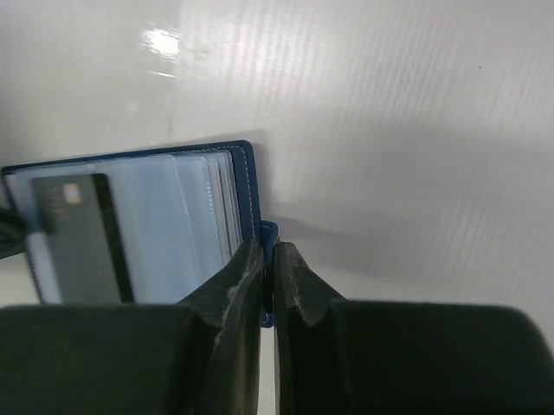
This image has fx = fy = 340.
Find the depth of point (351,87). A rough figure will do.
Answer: approx. 17 centimeters
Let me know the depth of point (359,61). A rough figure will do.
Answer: approx. 16 centimeters
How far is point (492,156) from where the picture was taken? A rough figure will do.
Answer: approx. 17 centimeters
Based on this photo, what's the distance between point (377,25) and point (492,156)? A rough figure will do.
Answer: approx. 8 centimeters
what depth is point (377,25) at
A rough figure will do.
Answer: approx. 16 centimeters
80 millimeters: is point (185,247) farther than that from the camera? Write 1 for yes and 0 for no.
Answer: 1
